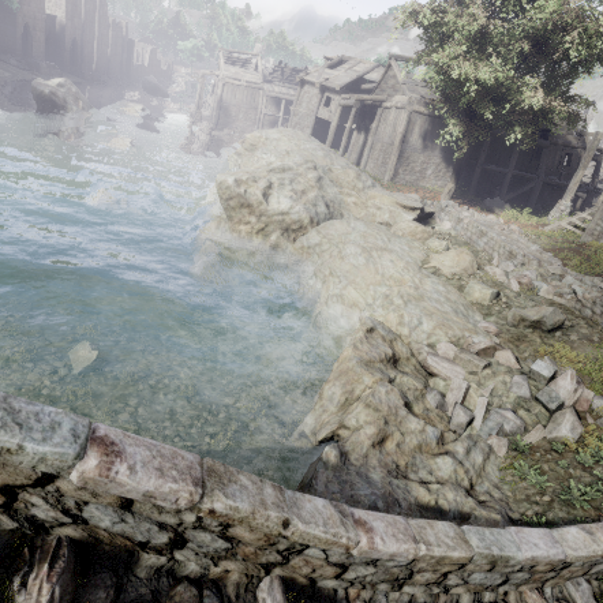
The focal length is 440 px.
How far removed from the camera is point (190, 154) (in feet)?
118

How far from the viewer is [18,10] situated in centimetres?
4752

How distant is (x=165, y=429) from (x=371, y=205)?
12.5 metres

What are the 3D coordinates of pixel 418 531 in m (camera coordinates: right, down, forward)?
(1.05, 2.04, 3.97)

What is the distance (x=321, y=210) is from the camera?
16.4 metres

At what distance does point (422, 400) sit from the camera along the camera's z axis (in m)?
8.03

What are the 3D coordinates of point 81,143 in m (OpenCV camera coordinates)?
(-14.34, -10.43, 29.16)

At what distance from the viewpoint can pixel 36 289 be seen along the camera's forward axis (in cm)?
1154

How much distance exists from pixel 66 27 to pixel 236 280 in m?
66.1

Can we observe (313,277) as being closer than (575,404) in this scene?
No

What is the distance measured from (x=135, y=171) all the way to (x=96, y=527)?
28.0m

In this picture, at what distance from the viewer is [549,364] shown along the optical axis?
28.2ft

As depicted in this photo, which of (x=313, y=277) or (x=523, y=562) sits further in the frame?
(x=313, y=277)

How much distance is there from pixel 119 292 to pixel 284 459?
7568 millimetres

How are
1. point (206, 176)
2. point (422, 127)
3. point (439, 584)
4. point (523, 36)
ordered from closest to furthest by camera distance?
point (439, 584), point (523, 36), point (422, 127), point (206, 176)

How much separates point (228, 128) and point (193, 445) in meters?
53.7

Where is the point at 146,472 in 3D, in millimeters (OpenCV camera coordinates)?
(-871, 964, 2625)

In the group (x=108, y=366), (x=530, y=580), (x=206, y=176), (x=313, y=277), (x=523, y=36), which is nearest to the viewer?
(x=530, y=580)

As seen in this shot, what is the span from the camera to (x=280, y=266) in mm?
15428

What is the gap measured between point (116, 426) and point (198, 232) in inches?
386

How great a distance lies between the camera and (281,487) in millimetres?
3355

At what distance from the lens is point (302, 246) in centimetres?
1496
